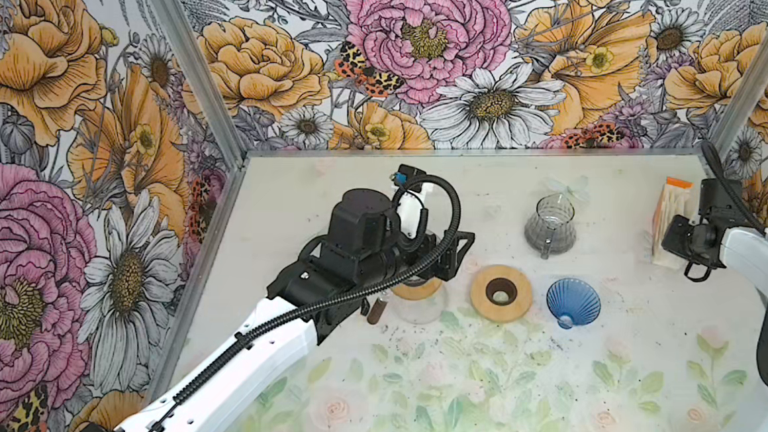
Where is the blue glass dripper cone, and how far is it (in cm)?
(571, 302), 93.8 cm
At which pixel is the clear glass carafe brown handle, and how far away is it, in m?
(428, 310), 0.972 m
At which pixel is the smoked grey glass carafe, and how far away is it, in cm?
(551, 232), 99.2 cm
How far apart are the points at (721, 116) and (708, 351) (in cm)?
58.6
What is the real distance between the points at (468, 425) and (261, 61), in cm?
83.9
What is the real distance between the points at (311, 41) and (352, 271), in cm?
65.5
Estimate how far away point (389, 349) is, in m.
0.917
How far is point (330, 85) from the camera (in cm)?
112.8
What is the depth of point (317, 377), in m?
0.885
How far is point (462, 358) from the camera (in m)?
0.907
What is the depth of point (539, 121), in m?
1.212
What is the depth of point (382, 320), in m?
0.939
